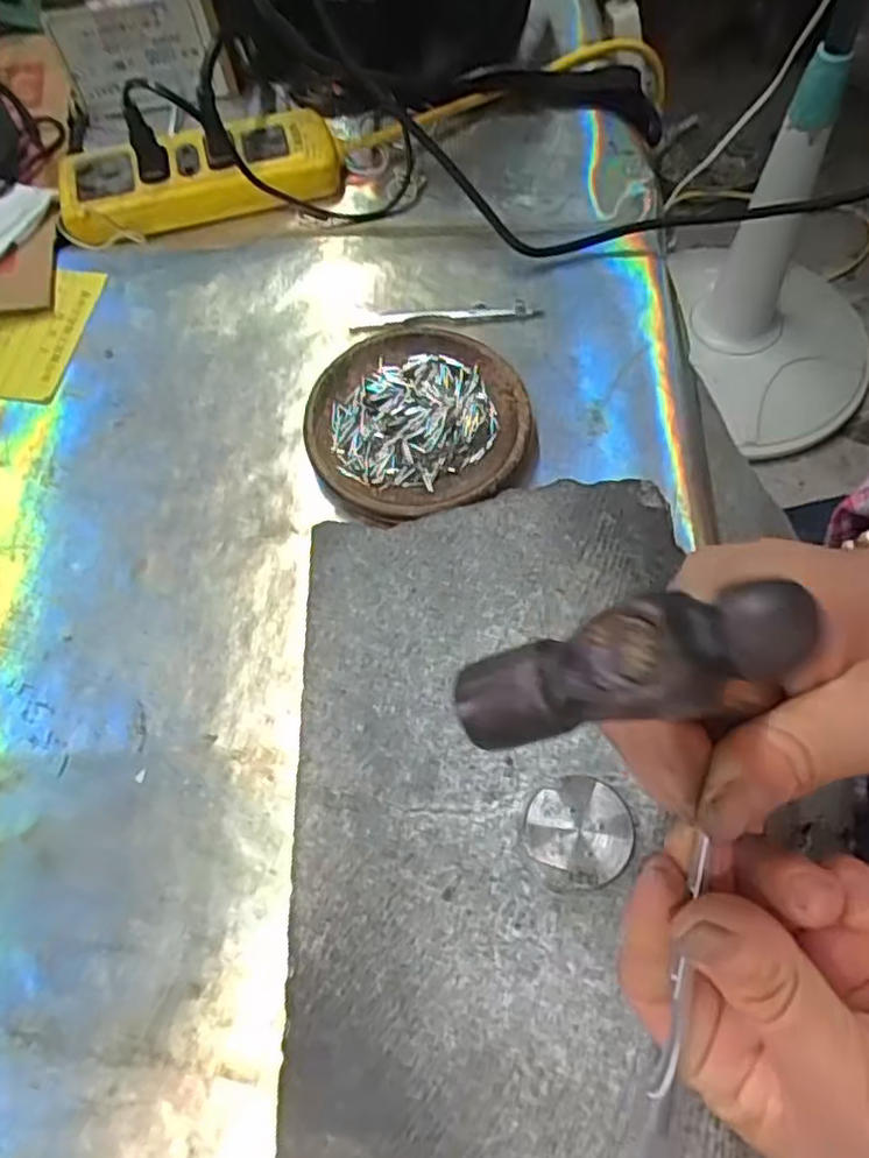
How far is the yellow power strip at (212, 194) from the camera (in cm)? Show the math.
Edge pixels: (59, 208), (339, 149)
Real size ≈ 18.3 cm
Size in pixels = √((339 - 59)² + (208 - 149)²) = 286 px
Focal length ≈ 770 px
Distance from the camera = focal length · real size / size in pixels = 770 · 18.3 / 286 = 49.3 cm
